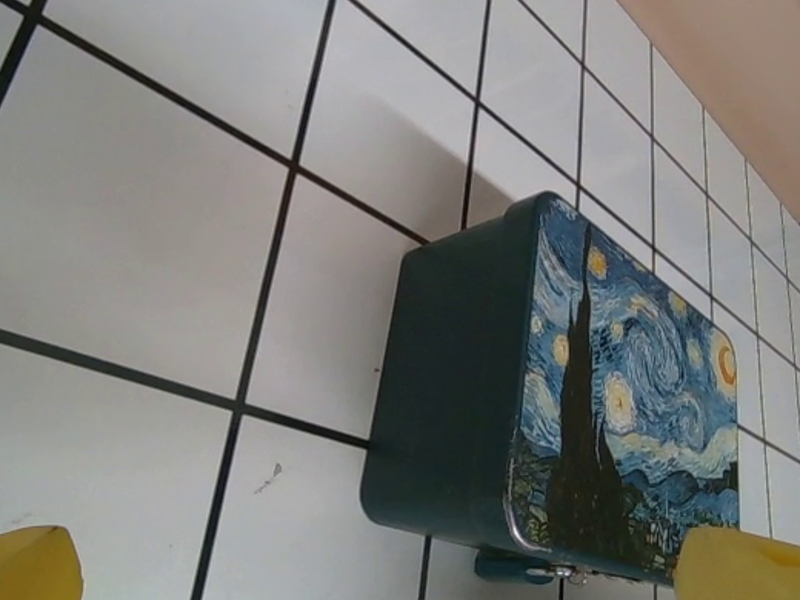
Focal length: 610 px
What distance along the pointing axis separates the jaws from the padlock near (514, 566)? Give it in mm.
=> 123mm
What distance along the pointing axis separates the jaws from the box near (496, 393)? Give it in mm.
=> 100mm
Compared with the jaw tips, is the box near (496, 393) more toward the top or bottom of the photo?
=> top
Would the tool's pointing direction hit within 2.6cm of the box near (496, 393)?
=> no
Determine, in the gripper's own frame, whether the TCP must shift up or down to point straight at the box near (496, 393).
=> down
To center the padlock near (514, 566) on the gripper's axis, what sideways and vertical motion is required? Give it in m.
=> right by 0.061m; down by 0.136m
